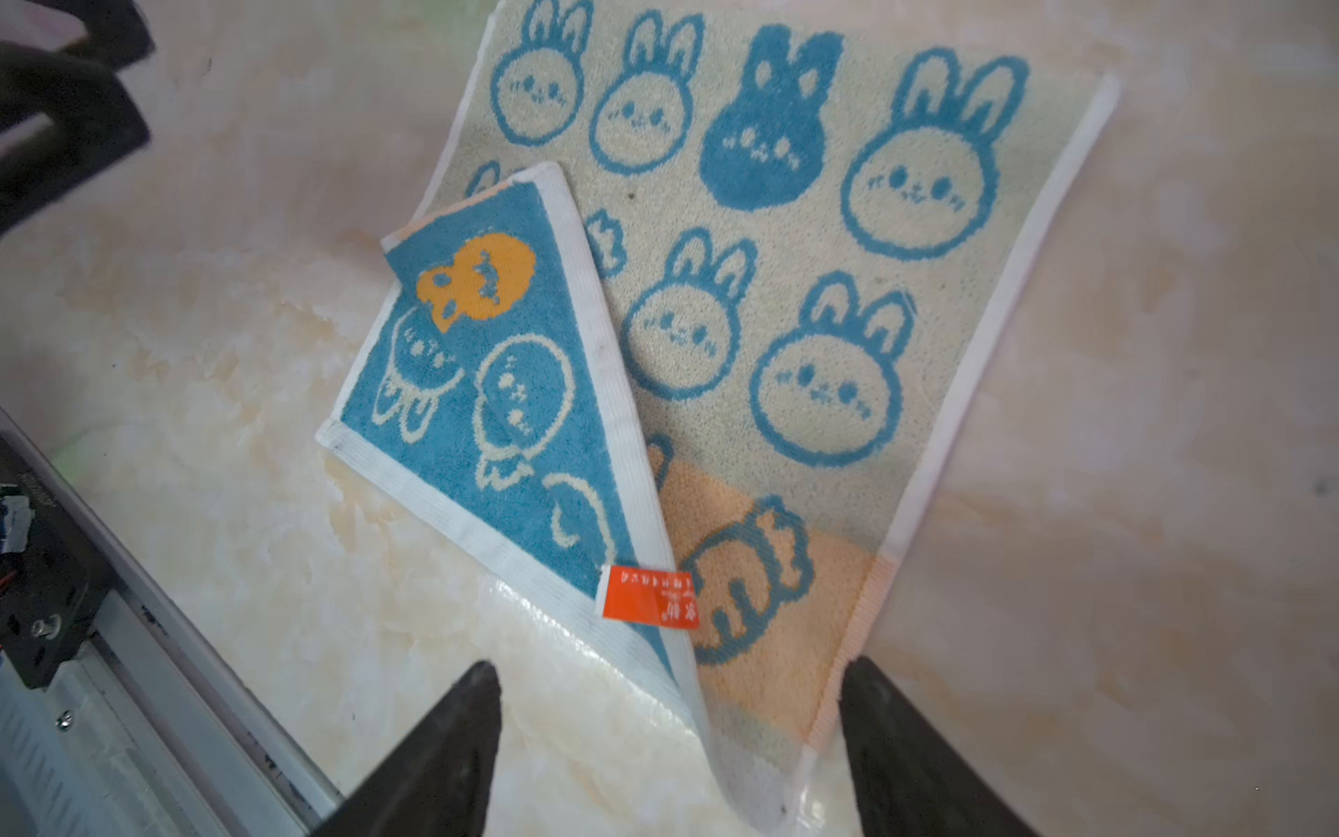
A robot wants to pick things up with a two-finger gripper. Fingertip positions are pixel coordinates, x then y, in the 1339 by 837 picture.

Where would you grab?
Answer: [[510, 477], [671, 393]]

